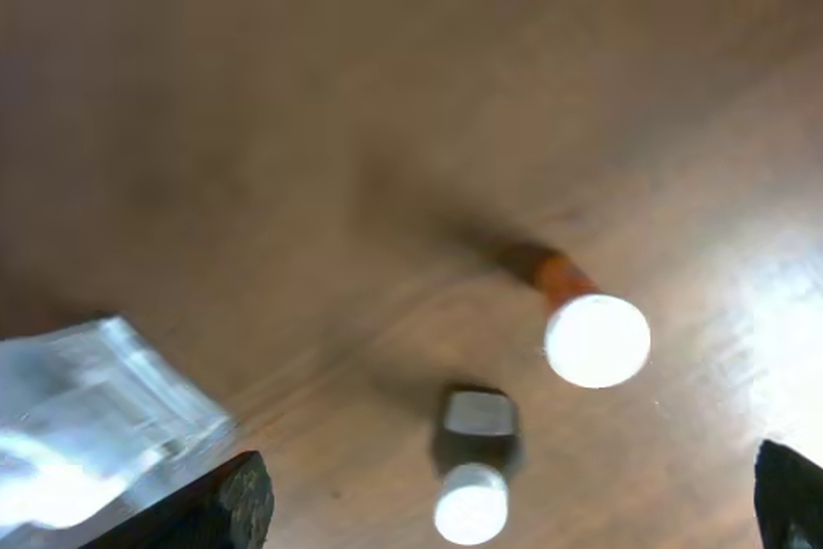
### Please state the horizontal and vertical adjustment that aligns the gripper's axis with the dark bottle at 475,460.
Left by 0.8 centimeters / down by 11.2 centimeters.

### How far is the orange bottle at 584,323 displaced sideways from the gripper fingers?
Right by 3.3 centimeters.

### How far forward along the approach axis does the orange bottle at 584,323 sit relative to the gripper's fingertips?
9.2 centimeters.

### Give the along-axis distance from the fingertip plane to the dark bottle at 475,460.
12.6 centimeters.

